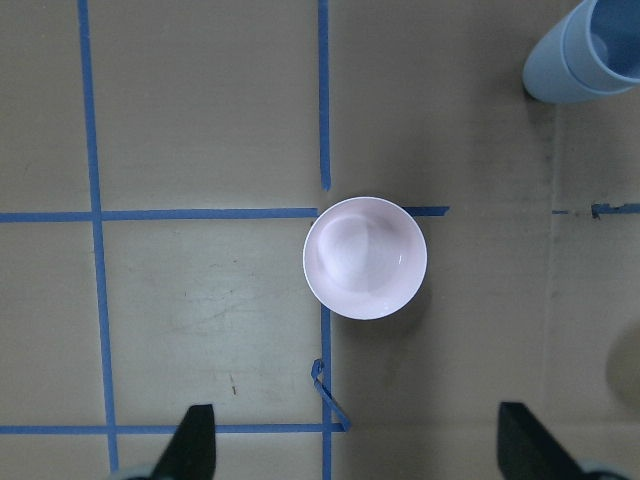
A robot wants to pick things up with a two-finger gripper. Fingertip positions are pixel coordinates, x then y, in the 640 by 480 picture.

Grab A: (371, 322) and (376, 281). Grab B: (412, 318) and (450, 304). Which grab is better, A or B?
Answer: A

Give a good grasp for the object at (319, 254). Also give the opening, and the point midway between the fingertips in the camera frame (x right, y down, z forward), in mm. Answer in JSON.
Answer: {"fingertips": [[382, 243], [423, 222]], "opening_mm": 47, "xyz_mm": [80, -6, 468]}

